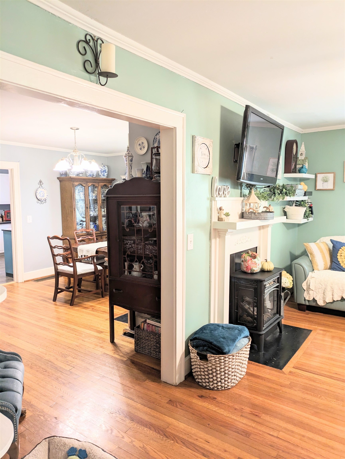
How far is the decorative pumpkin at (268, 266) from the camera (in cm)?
361.4
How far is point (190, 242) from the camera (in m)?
2.73
